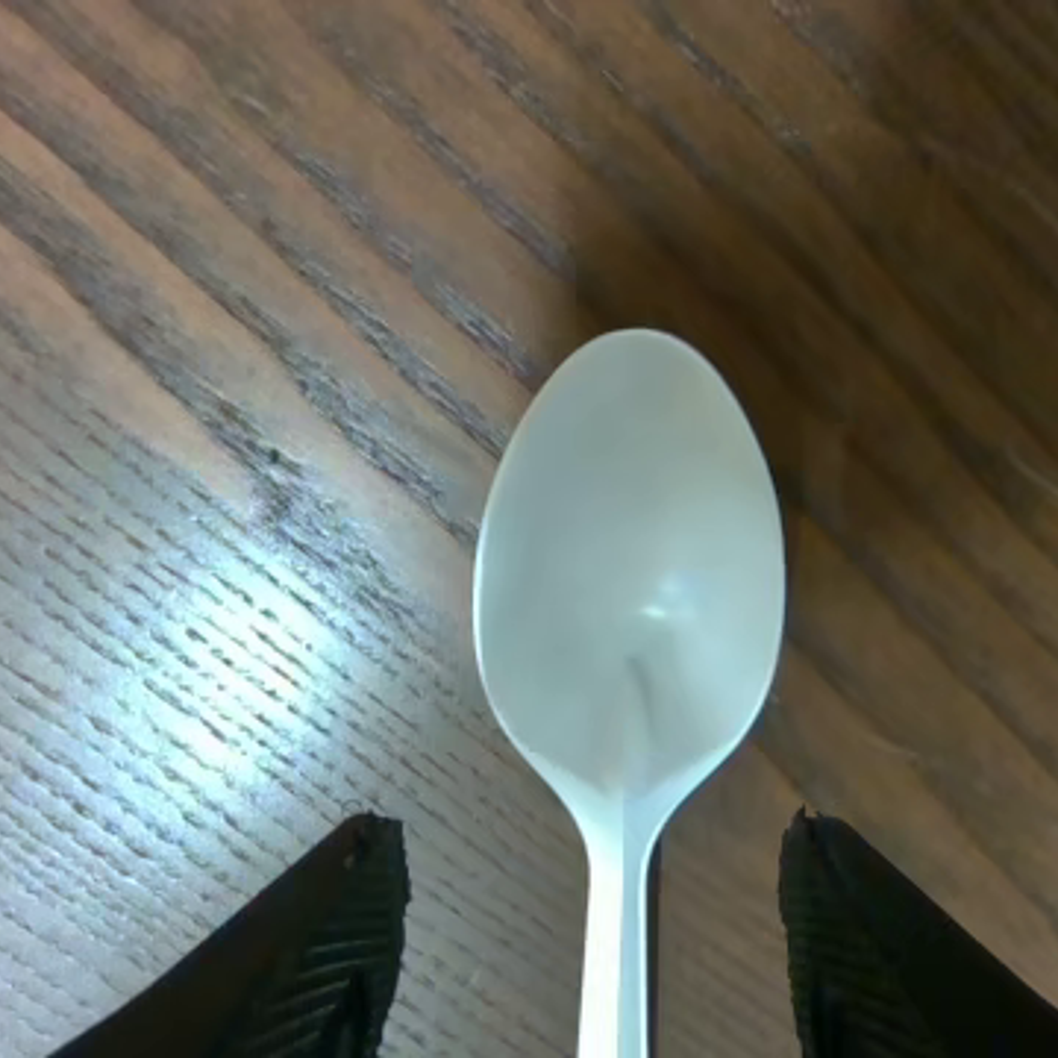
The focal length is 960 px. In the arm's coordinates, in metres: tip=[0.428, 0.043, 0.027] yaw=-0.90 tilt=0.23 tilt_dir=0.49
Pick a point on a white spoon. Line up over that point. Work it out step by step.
White spoon: pixel (633, 601)
Going straight down, the gripper lands at: (566, 753)
Error right in the image ≈ 0.008 m
Error up in the image ≈ 0.019 m
Image right, in the arm's axes = (cos(yaw), sin(yaw)) = (cos(-0.90), sin(-0.90)) = (0.622, -0.783)
Image up, in the arm's axes = (-sin(yaw), cos(yaw)) = (0.783, 0.622)
Move = error right * image right + error up * image up = 0.008 * (0.622, -0.783) + 0.019 * (0.783, 0.622) = (0.020, 0.006) m
New position = tip + move = (0.428, 0.043) + (0.020, 0.006) = (0.448, 0.049) m
Length of the move = sqrt(0.020^2 + 0.006^2) = 0.021 m
Lined up to begin with (within 0.02 m)? 0.021 >= 0.02, so no
